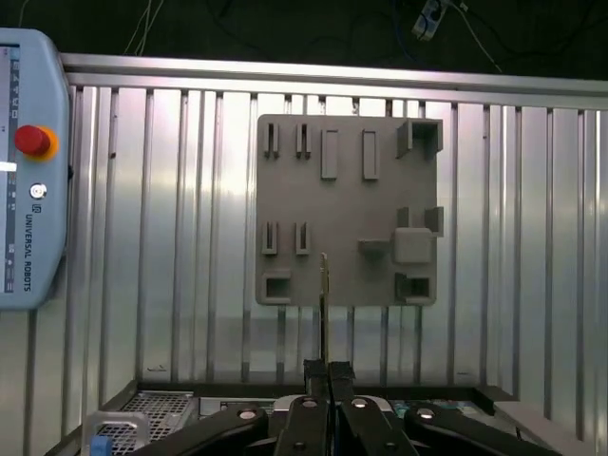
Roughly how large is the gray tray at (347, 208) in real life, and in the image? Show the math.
True span ~ 21.8 cm
Edges: (350, 116), (350, 306)
Apparent span = 306 - 116 = 190 px
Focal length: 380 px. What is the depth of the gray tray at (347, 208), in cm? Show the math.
Depth = focal length * true span / apparent span = 380 * 21.8 / 190 = 43.6 cm
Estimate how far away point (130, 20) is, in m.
1.260
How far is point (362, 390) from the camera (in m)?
0.412
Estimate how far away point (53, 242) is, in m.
0.386
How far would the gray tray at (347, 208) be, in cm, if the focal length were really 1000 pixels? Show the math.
Depth = focal length * true span / apparent span = 1000 * 21.8 / 190 = 114.7 cm
